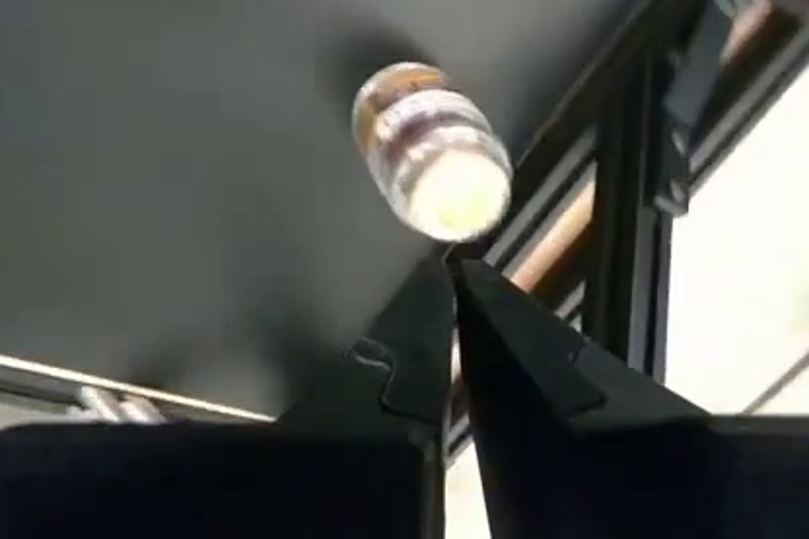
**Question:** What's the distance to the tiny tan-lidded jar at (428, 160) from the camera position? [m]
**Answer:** 0.188

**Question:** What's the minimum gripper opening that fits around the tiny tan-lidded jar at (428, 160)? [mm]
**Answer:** 42

